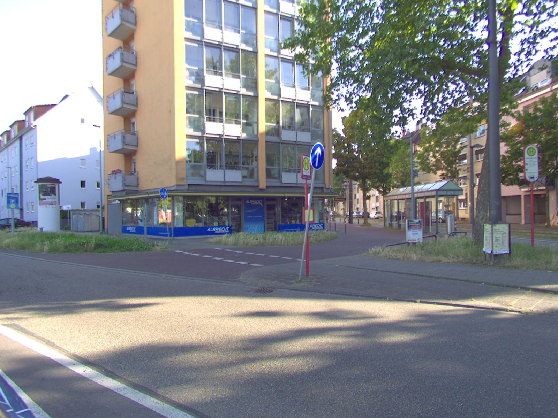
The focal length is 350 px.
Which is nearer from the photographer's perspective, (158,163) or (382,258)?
(382,258)

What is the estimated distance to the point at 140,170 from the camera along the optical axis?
23.7 metres

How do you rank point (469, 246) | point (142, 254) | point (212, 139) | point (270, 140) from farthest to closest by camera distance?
point (270, 140) > point (212, 139) > point (142, 254) > point (469, 246)

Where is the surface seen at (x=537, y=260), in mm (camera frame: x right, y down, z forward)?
(7377, 1422, 10130)

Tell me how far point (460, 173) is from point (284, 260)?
1608 inches

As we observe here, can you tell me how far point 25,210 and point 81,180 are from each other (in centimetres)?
881

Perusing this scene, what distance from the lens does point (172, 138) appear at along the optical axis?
20.2 metres

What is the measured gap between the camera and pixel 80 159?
45.1 meters

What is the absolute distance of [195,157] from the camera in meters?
22.1

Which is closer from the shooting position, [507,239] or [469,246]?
[507,239]

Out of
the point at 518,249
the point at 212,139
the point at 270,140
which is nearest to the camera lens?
the point at 518,249

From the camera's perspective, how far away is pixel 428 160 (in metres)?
42.6

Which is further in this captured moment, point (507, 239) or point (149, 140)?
point (149, 140)

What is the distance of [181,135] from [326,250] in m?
10.7

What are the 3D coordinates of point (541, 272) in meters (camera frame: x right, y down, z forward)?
(6.78, 1.59, 9.17)

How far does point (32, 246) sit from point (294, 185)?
14760 millimetres

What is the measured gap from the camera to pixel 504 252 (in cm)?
1042

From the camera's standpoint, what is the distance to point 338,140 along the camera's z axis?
32.8 m

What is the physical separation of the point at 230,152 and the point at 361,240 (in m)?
10.0

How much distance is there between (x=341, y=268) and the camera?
33.9 ft

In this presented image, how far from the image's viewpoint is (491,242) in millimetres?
10511

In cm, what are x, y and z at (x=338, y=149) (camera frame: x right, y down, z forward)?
(544, -531, 3225)

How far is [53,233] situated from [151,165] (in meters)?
8.16
